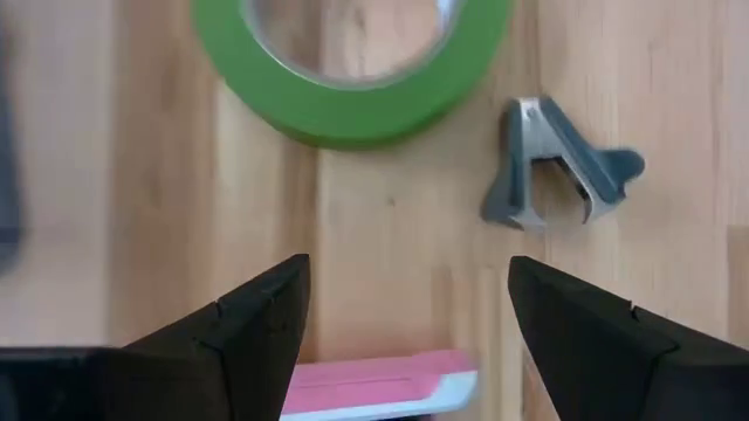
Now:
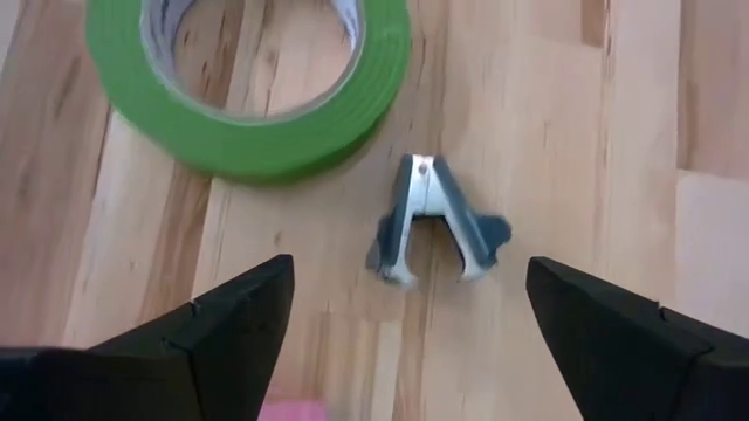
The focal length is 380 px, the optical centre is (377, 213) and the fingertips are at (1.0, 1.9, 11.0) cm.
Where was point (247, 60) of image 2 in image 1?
[336, 24]
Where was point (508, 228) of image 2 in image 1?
[640, 160]
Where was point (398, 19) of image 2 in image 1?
out of view
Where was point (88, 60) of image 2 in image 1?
[187, 47]
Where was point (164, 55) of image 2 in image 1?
[265, 30]
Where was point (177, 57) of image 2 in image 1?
[270, 31]
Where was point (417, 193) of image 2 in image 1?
[530, 137]
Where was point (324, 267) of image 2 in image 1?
[439, 223]
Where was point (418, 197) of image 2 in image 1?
[532, 141]
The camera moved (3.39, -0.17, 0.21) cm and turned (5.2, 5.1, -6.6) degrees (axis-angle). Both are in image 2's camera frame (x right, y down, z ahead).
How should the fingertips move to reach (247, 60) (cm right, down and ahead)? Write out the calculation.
Match in image 1: (336, 24)
Lens distortion: small
Corrected for the turn = (336, 24) rotated by (-5.2, -5.1, 6.6) degrees = (323, 58)
Shift in x = 323 - 247 = 76 px
Pixels from centre = 323 - 377 = -54 px
Depth = (focal length * move right - pixels from centre * move ahead) / shift = (380 * 3.39 - (-54) * 0.21) / 76 = (1288.2 - (-11.34)) / 76 = 1299.54 / 76 = 17.1 cm
Right of the camera = (x - centre x) * depth / focal length = (247 - 377) * 17.1 / 380 = -5.8 cm
Down from the camera = (y - centre y) * depth / focal length = (60 - 213) * 17.1 / 380 = -6.9 cm
Offset = (right, down, depth) - fingertips = (-5.8, -6.9, 17.1) - (1.0, 1.9, 11.0) = (-6.8, -8.8, 6.1) cm
Is that point where the fingertips would close? no
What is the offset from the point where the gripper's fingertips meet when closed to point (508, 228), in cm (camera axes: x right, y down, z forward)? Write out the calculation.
Match in image 1: (640, 160)
Lens distortion: small
Corrected for the turn = (640, 160) rotated by (-5.2, -5.1, 6.6) degrees = (594, 223)
Shift in x = 594 - 508 = 86 px
Pixels from centre = 594 - 377 = 217 px
Depth = (focal length * move right - pixels from centre * move ahead) / shift = (380 * 3.39 - 217 * 0.21) / 86 = (1288.2 - 45.57) / 86 = 1242.63 / 86 = 14.4 cm
Right of the camera = (x - centre x) * depth / focal length = (508 - 377) * 14.4 / 380 = 5.0 cm
Down from the camera = (y - centre y) * depth / focal length = (228 - 213) * 14.4 / 380 = 0.6 cm
Offset = (right, down, depth) - fingertips = (5.0, 0.6, 14.4) - (1.0, 1.9, 11.0) = (4.0, -1.3, 3.4) cm
Is that point where the fingertips would close? no
